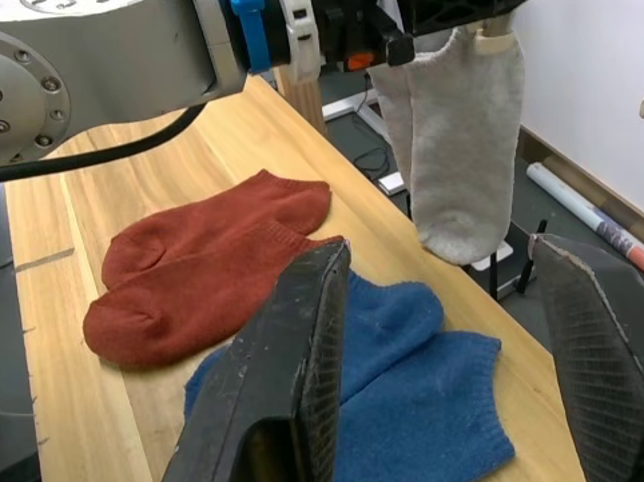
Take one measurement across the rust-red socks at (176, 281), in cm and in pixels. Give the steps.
True size ≈ 19.3 cm
Edges: (83, 325), (328, 212)
Size in pixels = √((328 - 83)² + (325 - 212)²) = 270 px
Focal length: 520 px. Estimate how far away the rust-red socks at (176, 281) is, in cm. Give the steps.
Distance from the camera = focal length × true size / size in pixels = 520 × 19.3 / 270 = 37.2 cm
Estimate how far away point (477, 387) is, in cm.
30.2
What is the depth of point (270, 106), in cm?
57.1
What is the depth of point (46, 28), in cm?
16.3
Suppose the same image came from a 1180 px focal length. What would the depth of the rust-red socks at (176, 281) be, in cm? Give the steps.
Distance from the camera = focal length × true size / size in pixels = 1180 × 19.3 / 270 = 84.3 cm
